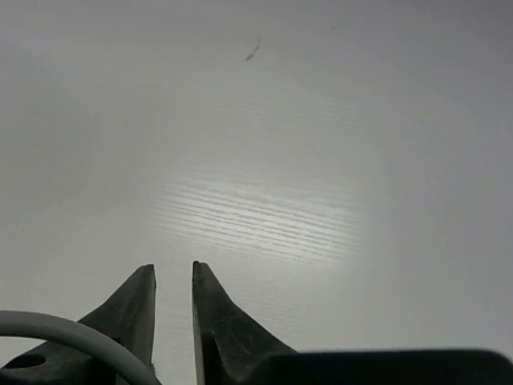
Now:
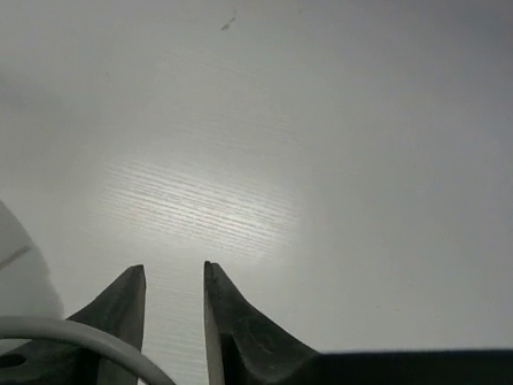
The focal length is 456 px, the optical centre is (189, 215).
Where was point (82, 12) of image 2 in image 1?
[97, 60]
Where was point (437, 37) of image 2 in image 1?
[498, 37]
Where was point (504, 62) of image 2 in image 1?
out of view
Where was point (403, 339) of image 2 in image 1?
out of view
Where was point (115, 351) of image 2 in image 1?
on the gripper
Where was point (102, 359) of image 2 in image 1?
on the gripper
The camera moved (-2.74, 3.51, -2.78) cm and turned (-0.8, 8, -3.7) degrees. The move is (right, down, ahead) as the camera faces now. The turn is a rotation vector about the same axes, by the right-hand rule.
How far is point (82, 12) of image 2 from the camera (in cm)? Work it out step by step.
Match in image 1: (97, 60)
Lens distortion: small
Without the rotation = (97, 60) rotated by (0.8, -8, 3.7) degrees = (39, 39)
Parallax in x = 39 − 82 = -43 px
Pixels from centre = 39 − 189 = -150 px
Depth = (focal length × move right − pixels from centre × move ahead) ÷ parallax = (456 × (-2.74) − (-150) × (-2.78)) ÷ (-43) = (-1249.44 − 417) ÷ (-43) = -1666.44 ÷ (-43) = 38.8 cm
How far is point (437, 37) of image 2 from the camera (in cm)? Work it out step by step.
Match in image 1: (498, 37)
Lens distortion: too large to triangulate
Depth by eye ≈ 48.0 cm
